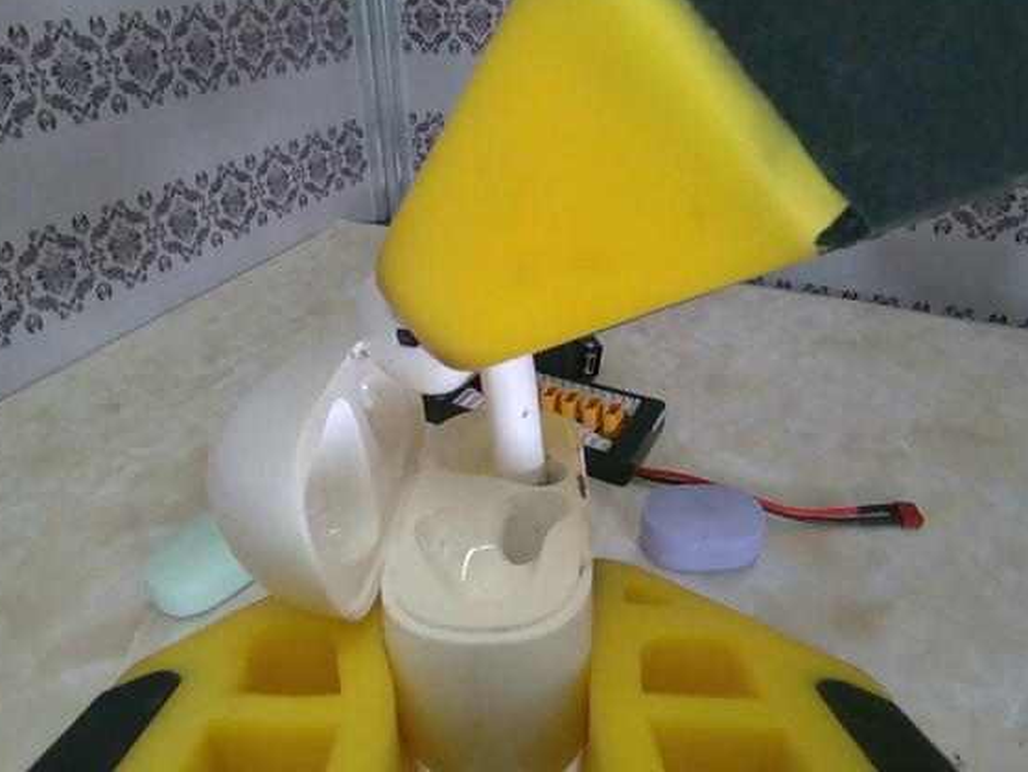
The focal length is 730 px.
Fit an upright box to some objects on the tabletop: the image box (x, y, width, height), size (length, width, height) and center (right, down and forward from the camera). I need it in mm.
1. purple soap bar: [639, 485, 127, 86], [57, 34, 24], [91, 73, 365] mm

